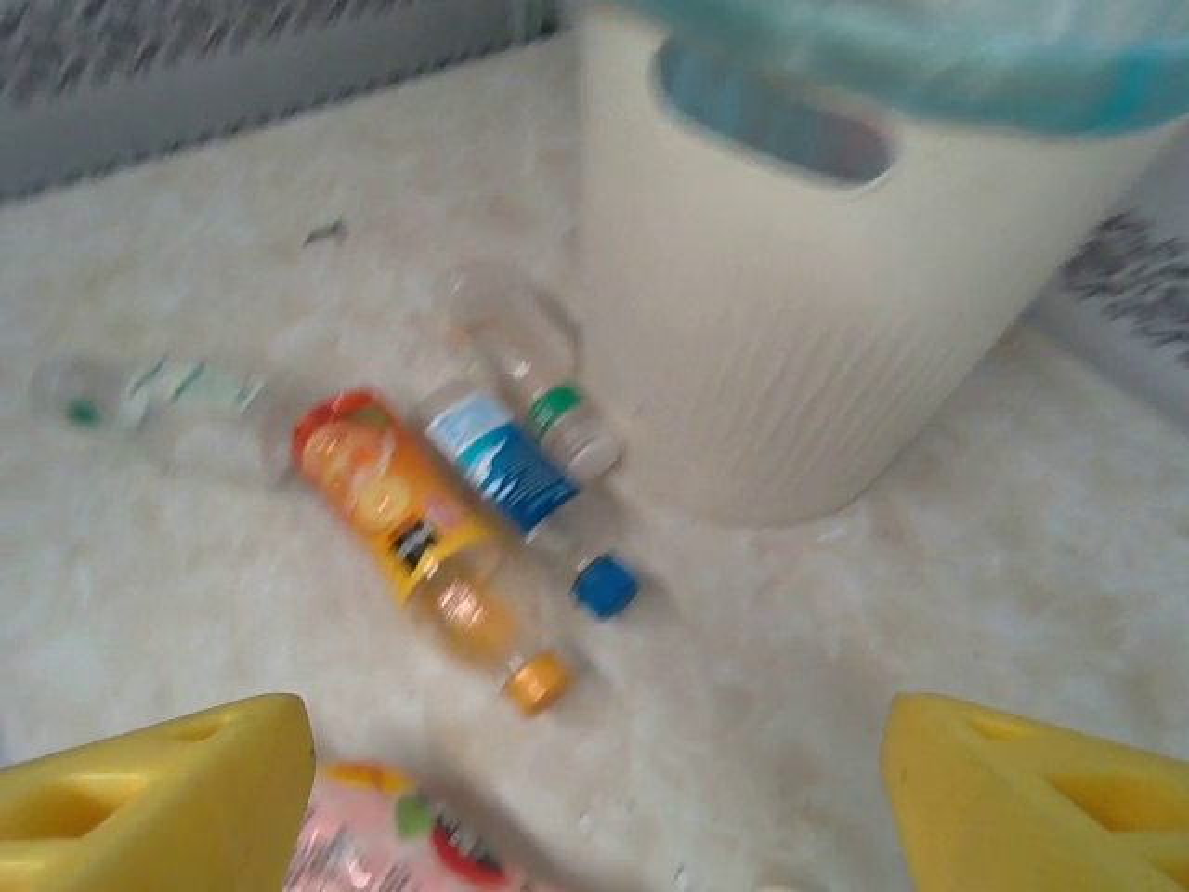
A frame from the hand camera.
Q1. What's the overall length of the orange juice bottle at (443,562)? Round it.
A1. Around 0.20 m long.

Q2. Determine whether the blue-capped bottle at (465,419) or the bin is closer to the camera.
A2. Should be the bin.

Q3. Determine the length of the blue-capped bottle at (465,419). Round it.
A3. Somewhere around 0.16 m.

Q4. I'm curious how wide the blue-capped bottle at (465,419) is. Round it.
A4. Just about 0.04 m.

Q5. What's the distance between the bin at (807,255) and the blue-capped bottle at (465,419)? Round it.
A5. 0.21 m or so.

